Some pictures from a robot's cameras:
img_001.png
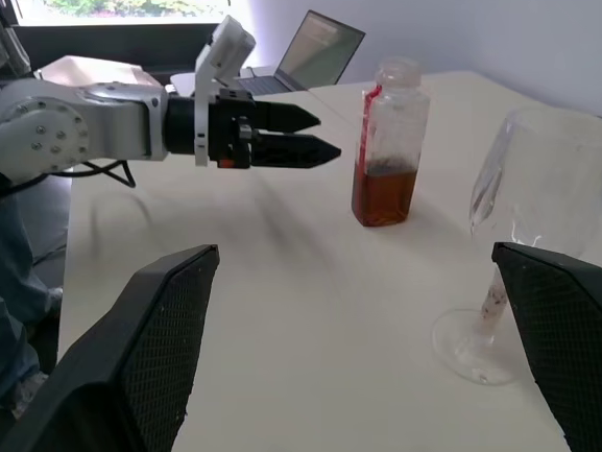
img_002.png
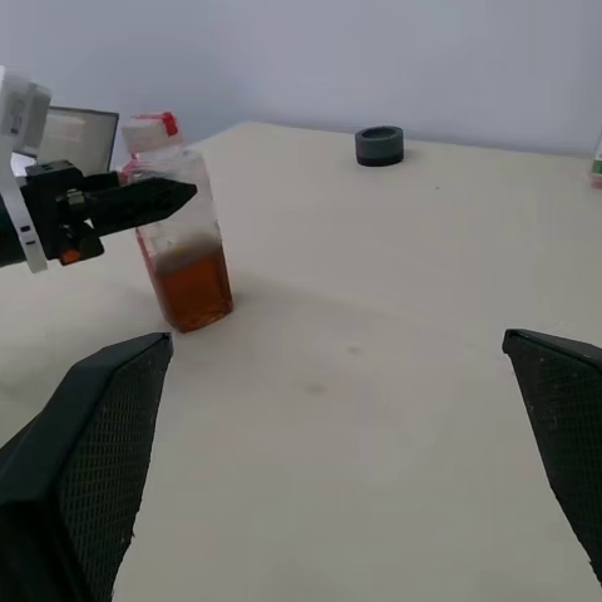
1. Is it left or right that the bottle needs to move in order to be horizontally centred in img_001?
left
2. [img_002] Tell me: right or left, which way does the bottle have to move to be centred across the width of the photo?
right
